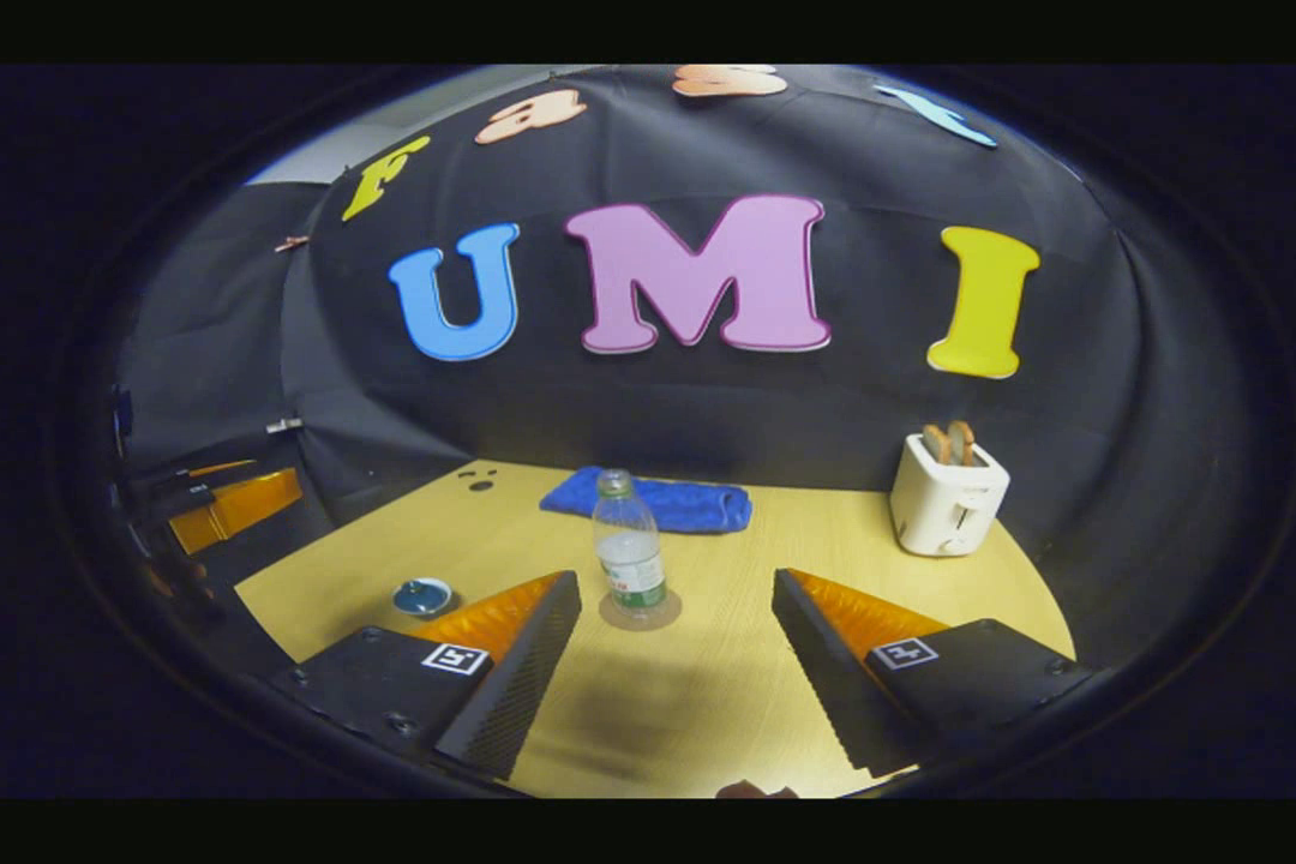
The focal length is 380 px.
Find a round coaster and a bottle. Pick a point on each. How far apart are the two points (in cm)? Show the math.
Round coaster: pixel (661, 616), depth ≈ 40.3 cm
Bottle: pixel (624, 517), depth ≈ 32.9 cm
Difference in the image plane ≈ 15.7 cm
Depth difference = 40.3 - 32.9 = 7.4 cm
Straight-line distance = sqrt(difference in the image plane^2 + depth difference^2) = sqrt(15.7^2 + 7.4^2) = 17.4 cm
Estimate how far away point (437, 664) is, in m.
0.062
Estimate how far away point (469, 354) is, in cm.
63.8
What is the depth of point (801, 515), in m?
0.602
